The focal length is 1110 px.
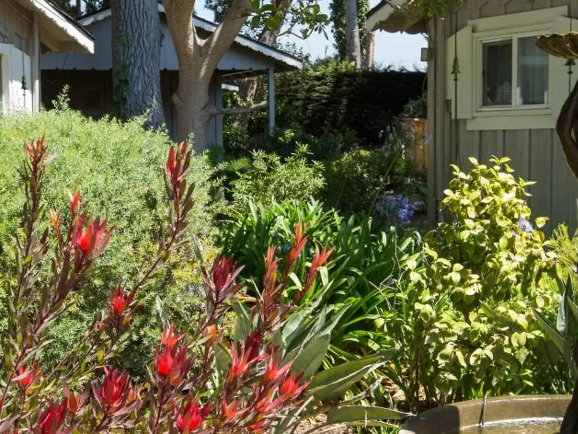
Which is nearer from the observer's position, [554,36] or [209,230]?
[554,36]

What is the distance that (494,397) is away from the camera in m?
4.73

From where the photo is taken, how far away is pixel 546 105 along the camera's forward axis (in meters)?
8.10

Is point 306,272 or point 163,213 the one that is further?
point 306,272

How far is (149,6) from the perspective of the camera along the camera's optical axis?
36.4ft

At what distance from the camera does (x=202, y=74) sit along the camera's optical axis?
26.8ft

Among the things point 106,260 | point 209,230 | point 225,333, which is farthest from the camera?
point 209,230

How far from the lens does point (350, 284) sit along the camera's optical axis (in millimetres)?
6550

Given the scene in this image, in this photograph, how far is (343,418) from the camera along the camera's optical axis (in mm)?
5179

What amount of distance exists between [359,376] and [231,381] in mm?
2893

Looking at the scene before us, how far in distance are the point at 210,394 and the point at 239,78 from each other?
2389 cm

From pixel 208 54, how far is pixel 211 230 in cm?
275

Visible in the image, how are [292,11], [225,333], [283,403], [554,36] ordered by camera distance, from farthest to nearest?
[292,11], [554,36], [225,333], [283,403]

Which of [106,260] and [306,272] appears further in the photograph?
[306,272]

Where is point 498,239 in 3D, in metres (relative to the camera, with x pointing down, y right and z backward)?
(0.11, 0.98, -5.22)

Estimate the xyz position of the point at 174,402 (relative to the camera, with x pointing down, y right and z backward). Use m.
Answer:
(0.38, -0.24, -2.28)

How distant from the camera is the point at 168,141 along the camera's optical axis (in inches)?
224

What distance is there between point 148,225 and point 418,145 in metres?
16.7

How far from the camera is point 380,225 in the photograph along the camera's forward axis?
922cm

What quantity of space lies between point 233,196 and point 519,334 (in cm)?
478

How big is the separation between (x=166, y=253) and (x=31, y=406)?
0.55 meters

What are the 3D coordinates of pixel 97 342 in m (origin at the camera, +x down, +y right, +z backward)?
(0.32, -0.48, -2.78)

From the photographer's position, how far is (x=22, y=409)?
2.39m
